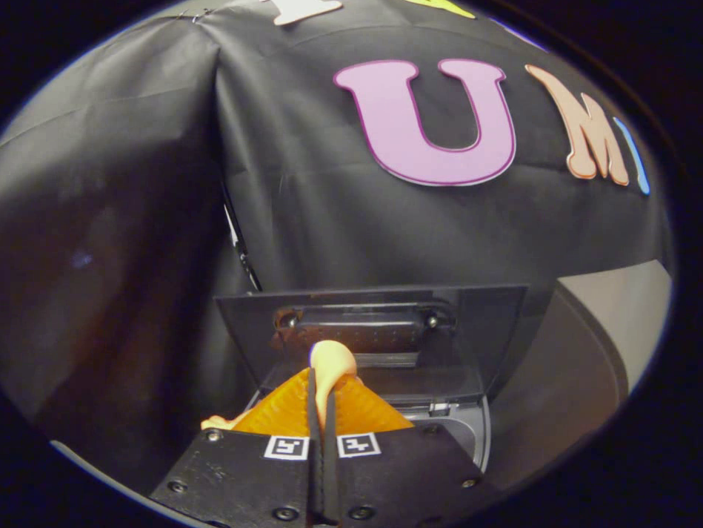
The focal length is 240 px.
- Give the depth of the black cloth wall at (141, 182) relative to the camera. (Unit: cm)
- roughly 21.1 centimetres
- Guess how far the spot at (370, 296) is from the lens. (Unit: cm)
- roughly 20.2 centimetres
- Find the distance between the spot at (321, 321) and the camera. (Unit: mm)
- roughly 211 millimetres
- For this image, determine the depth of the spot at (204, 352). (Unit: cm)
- roughly 34.4 centimetres
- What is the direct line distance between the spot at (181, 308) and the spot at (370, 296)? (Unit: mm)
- roughly 305 millimetres
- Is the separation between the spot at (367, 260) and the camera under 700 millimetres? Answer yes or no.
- yes
